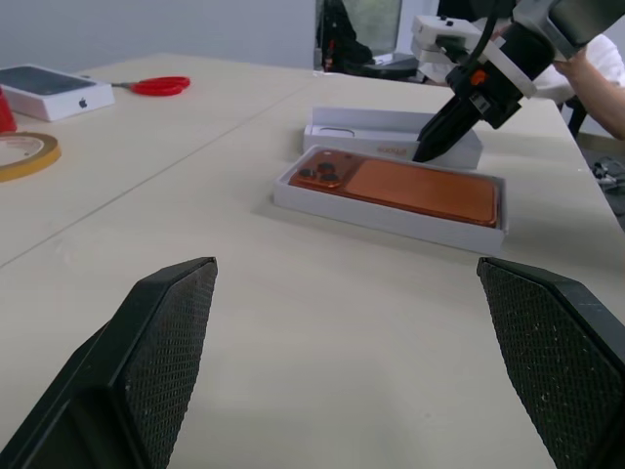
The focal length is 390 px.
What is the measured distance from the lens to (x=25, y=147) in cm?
38.6

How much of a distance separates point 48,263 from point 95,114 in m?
0.317

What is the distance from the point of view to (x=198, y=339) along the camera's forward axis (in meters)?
0.088

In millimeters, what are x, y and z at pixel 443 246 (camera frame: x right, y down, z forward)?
(93, 7, 274)

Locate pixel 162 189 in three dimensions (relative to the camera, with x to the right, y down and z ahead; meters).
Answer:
(-0.128, -0.041, 0.325)

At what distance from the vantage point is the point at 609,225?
308mm

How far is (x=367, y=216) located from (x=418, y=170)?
78 mm

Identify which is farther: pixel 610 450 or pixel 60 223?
pixel 60 223

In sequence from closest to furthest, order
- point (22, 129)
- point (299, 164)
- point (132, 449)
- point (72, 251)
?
1. point (132, 449)
2. point (72, 251)
3. point (299, 164)
4. point (22, 129)

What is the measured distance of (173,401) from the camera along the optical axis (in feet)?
0.237

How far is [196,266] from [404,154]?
328mm

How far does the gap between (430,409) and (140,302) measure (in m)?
0.137

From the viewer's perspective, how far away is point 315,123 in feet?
1.489

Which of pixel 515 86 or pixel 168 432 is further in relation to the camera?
pixel 515 86

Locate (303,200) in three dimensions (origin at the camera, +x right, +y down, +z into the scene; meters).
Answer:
(-0.008, -0.028, 0.301)

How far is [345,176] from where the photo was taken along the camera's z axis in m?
0.315

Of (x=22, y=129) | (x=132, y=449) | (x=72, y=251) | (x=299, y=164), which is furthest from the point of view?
(x=22, y=129)

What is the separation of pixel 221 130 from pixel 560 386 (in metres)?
0.434

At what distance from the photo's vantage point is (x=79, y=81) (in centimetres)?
50.8

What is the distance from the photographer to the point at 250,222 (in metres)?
0.289

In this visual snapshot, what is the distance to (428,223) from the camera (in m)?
0.270

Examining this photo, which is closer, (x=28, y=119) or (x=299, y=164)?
(x=299, y=164)
